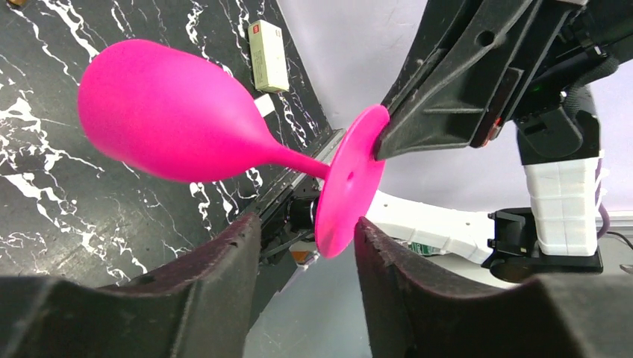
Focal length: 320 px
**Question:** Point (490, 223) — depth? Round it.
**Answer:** 0.46 meters

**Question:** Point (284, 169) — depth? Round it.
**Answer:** 0.60 meters

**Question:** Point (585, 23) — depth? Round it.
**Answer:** 0.21 meters

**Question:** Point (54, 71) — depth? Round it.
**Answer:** 0.32 meters

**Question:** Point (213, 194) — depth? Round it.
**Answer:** 0.47 meters

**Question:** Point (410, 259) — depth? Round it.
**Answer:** 0.09 meters

